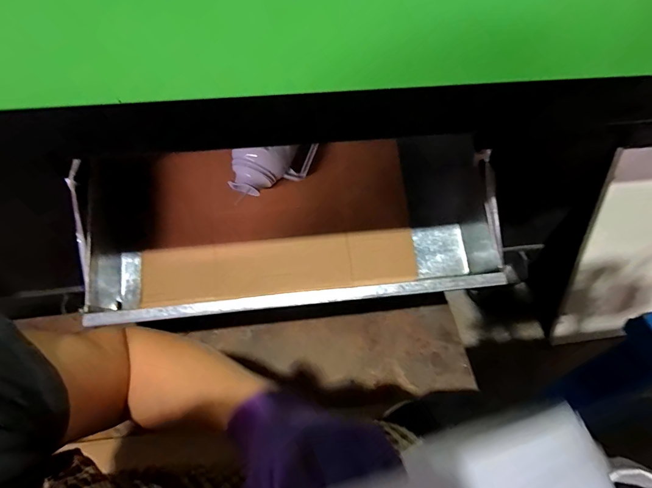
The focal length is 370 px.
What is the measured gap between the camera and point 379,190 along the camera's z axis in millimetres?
954

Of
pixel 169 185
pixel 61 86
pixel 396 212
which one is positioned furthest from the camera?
pixel 396 212

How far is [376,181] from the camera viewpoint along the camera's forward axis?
94.3 centimetres

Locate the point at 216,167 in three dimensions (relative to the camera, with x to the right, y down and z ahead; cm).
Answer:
(-26.6, -18.6, 89.2)

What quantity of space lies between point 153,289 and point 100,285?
133 mm

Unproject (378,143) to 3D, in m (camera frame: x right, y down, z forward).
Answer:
(0.130, -0.248, 0.908)

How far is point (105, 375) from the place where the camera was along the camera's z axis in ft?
1.016

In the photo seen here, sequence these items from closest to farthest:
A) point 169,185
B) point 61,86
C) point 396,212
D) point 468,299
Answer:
point 61,86
point 169,185
point 396,212
point 468,299

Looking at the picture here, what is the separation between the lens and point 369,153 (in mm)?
912

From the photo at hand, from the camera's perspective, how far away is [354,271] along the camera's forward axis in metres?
0.979

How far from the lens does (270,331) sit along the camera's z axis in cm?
99.1

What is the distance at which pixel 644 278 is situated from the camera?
99.7cm

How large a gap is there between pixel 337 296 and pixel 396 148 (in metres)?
0.411

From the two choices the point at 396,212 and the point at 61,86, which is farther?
the point at 396,212

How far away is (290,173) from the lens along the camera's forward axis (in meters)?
0.935

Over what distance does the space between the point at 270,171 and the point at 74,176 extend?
0.409 metres

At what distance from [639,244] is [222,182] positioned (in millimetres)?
1065

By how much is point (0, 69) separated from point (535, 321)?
138.5cm

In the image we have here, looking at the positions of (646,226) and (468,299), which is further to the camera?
(468,299)

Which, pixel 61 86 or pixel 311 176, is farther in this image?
pixel 311 176

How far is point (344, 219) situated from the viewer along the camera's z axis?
0.974 meters

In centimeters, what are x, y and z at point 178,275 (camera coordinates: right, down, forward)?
(-36.3, 7.9, 90.7)

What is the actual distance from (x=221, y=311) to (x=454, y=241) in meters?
0.619
